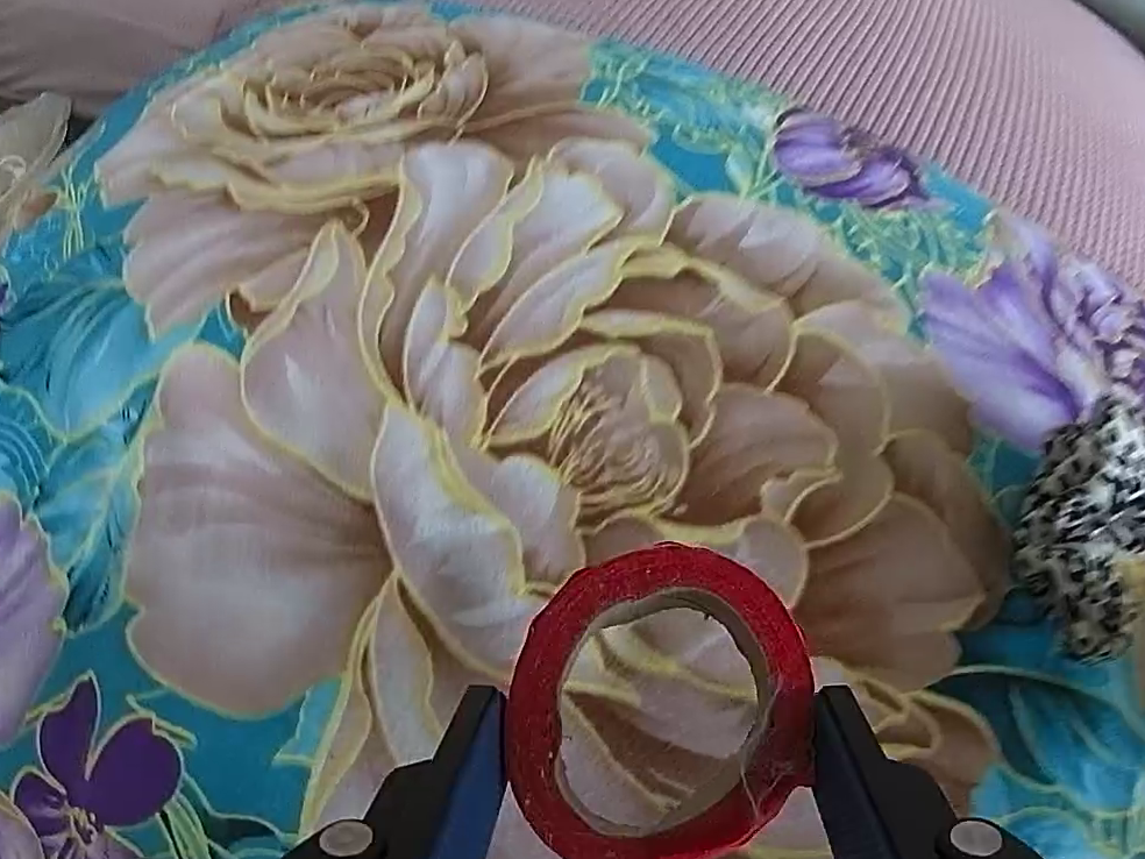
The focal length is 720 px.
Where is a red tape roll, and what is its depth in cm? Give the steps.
Position in the image: (652, 580)
Edges: (603, 563), (709, 858)
Span in pixels = √((709 − 603)² + (858 − 563)²) = 313 px
Physical span ≈ 5.3 cm
Depth = focal length × physical span ÷ span in pixels = 720 × 5.3 ÷ 313 = 12.2 cm
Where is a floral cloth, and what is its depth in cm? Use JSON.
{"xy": [406, 311], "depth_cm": 20.3}
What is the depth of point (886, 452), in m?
0.210
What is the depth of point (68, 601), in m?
0.157
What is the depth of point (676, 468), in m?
0.197
